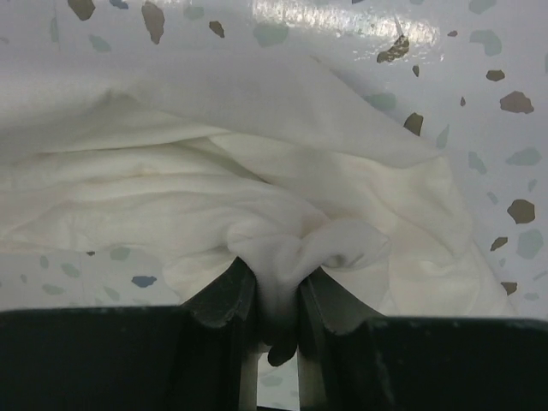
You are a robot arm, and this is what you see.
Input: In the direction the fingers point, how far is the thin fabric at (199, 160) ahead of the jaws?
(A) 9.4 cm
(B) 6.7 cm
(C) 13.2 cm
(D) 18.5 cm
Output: (B) 6.7 cm
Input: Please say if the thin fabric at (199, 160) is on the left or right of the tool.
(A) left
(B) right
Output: (A) left
